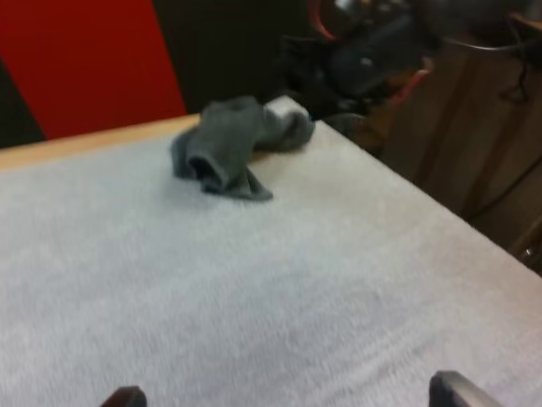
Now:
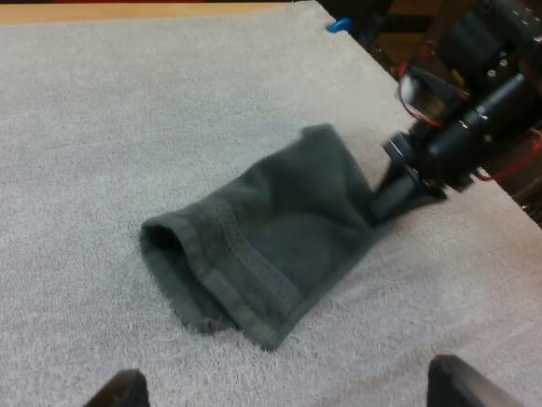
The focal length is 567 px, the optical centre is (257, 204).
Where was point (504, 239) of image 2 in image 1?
[506, 294]
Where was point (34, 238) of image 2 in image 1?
[48, 373]
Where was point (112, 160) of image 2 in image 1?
[115, 282]
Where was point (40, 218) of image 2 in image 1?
[53, 353]
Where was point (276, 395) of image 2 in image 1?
out of view
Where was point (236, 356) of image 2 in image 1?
out of view
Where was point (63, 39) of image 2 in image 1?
[58, 174]
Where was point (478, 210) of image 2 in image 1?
[475, 269]
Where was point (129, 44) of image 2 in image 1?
[119, 167]
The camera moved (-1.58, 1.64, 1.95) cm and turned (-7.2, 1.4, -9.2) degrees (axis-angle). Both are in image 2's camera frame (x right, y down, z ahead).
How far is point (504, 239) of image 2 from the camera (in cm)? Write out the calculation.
Same point in image 1: (506, 294)
Lens distortion: small
Corrected for the turn = (506, 294) rotated by (7.2, -1.4, 9.2) degrees = (474, 258)
Shift in x = 474 − 504 = -30 px
Pixels from centre = 474 − 257 = 217 px
Depth = (focal length × move right − pixels from centre × move ahead) ÷ shift = (567 × (-1.58) − 217 × 1.95) ÷ (-30) = (-895.86 − 423.15) ÷ (-30) = -1319.01 ÷ (-30) = 44.0 cm
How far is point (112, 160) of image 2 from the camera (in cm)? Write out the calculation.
Same point in image 1: (115, 282)
Lens distortion: small
Corrected for the turn = (115, 282) rotated by (7.2, -1.4, 9.2) degrees = (96, 186)
Shift in y = 186 − 160 = 26 px
Pixels from centre = 186 − 204 = -18 px
Depth = (focal length × move down − pixels from centre × move ahead) ÷ shift = (567 × 1.64 − (-18) × 1.95) ÷ 26 = (929.88 − (-35.1)) ÷ 26 = 964.98 ÷ 26 = 37.1 cm
